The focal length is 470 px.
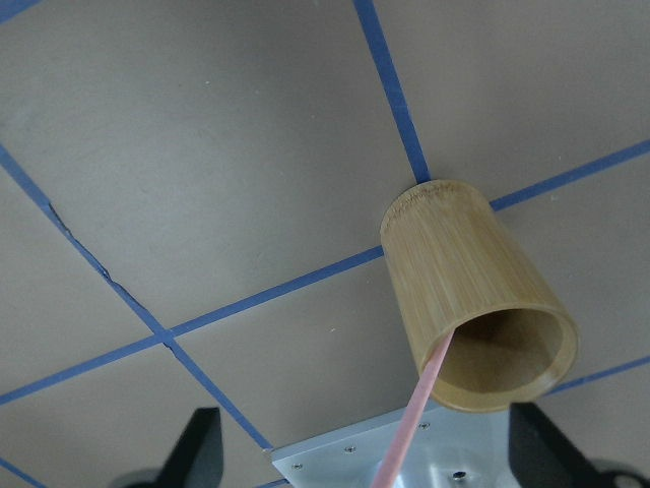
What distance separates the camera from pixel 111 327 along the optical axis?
1.245ft

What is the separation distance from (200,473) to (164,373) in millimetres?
318

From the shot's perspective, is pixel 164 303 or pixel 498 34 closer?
pixel 498 34

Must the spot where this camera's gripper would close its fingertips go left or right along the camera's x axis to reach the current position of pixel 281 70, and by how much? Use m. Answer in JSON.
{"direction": "left", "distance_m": 0.038}

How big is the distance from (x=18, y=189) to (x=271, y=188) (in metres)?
0.164

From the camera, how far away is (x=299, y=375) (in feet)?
1.405

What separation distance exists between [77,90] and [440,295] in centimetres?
23.5

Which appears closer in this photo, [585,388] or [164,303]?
[164,303]

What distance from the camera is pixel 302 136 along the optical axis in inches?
11.79

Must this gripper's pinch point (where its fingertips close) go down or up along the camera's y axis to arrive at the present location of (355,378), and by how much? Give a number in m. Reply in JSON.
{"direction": "down", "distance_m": 0.066}

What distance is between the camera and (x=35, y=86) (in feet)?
0.889

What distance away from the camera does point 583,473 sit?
0.110 meters

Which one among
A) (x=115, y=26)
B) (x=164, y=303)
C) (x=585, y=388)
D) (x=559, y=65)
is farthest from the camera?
(x=585, y=388)

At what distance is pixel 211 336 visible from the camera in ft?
1.287

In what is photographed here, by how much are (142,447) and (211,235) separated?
27.2 centimetres

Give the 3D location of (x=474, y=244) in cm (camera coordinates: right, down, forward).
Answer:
(8.1, 0.0, 25.8)

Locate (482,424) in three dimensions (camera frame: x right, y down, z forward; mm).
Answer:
(156, 181, 473)

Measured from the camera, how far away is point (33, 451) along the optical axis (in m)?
0.465

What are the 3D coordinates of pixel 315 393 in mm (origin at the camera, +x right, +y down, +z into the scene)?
(-11, 141, 444)

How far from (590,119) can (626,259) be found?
0.441ft

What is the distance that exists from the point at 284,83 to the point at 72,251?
0.194m

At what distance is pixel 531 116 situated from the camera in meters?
0.303

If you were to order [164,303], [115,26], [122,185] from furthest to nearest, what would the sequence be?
[164,303], [122,185], [115,26]

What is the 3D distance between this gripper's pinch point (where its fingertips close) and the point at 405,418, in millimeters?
50

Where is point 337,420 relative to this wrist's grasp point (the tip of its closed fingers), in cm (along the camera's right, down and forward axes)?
(-0.1, 11.8, 31.1)

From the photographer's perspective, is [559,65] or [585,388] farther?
[585,388]

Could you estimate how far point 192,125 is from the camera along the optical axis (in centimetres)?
29.0
